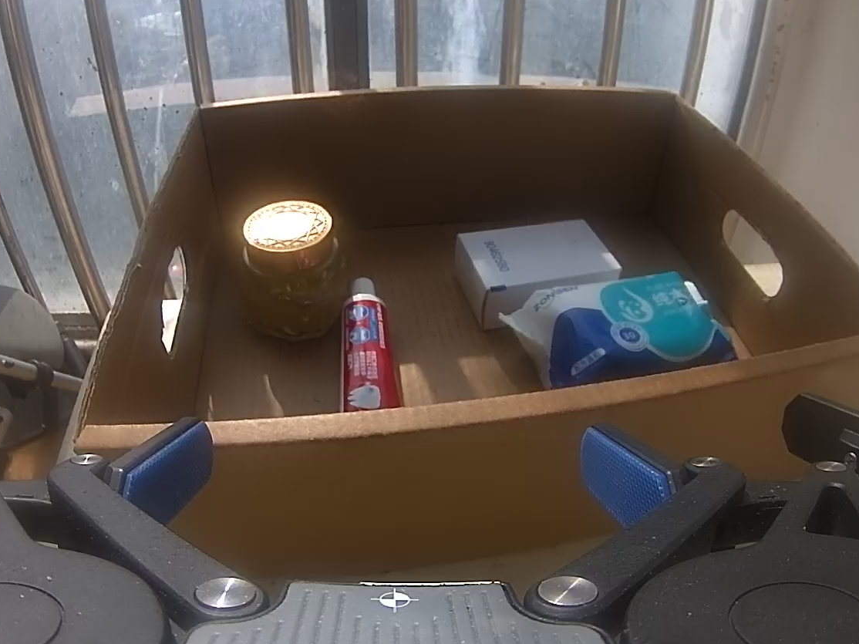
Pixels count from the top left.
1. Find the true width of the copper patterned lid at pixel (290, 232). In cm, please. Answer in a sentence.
That'd be about 5 centimeters.
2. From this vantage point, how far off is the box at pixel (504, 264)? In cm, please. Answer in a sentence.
That's 35 centimeters.
